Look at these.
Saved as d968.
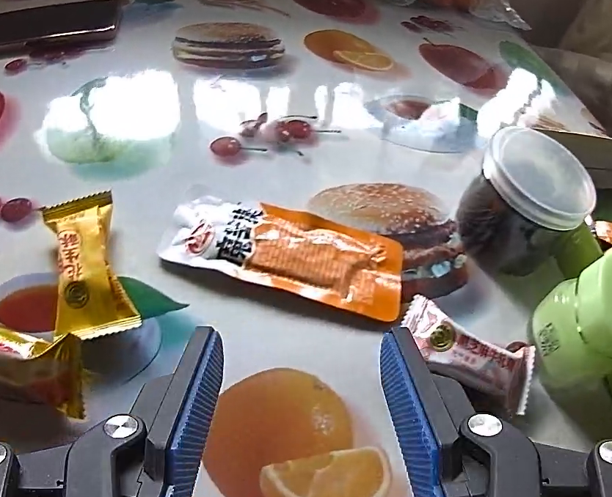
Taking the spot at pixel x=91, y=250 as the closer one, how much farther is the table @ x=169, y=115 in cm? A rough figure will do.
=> 9
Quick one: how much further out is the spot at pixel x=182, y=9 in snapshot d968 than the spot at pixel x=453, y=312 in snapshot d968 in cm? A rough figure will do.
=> 14
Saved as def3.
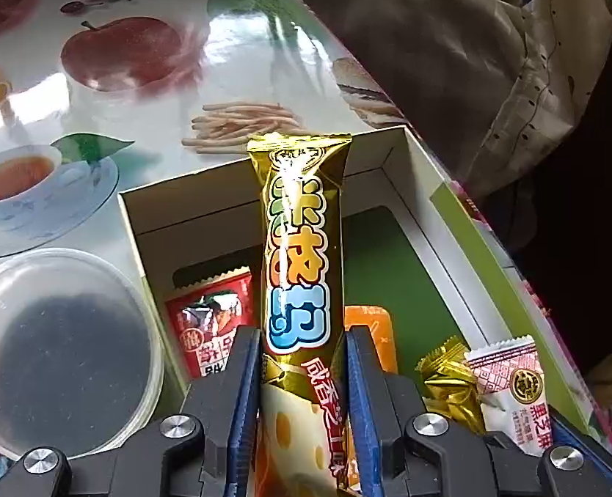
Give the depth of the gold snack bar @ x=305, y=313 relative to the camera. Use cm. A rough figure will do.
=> 11
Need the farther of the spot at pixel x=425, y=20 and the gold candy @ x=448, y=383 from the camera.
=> spot at pixel x=425, y=20
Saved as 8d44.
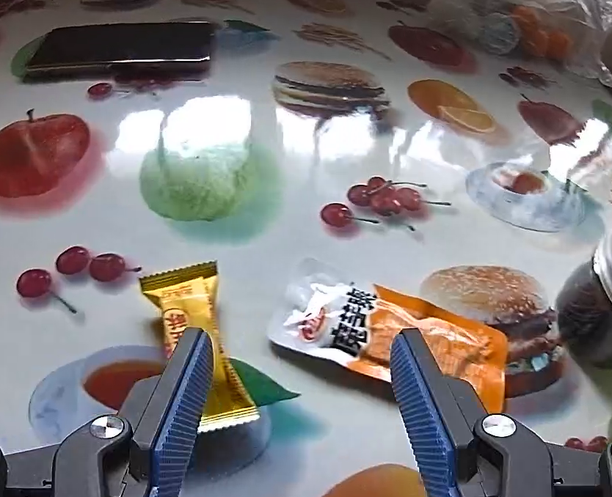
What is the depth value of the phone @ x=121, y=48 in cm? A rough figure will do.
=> 32
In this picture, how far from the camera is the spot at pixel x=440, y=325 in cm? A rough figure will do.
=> 22
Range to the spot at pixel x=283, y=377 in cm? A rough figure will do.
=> 20
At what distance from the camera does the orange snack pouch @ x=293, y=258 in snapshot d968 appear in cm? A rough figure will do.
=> 22
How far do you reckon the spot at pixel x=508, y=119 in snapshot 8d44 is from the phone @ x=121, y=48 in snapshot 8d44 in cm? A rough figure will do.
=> 34
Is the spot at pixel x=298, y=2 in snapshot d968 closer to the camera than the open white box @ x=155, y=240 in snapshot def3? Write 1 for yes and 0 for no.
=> 0
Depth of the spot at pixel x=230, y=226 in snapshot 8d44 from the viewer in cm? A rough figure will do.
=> 25
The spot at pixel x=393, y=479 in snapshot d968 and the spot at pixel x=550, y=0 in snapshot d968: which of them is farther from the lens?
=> spot at pixel x=550, y=0 in snapshot d968
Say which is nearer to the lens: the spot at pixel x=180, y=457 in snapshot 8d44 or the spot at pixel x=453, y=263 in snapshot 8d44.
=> spot at pixel x=180, y=457 in snapshot 8d44
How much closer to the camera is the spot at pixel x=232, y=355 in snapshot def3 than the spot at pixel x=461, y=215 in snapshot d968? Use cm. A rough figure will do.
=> 15
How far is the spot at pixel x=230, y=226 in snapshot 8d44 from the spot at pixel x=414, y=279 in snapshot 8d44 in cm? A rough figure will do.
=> 11
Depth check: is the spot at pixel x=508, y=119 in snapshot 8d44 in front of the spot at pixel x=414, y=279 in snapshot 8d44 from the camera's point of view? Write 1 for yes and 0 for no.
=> 0
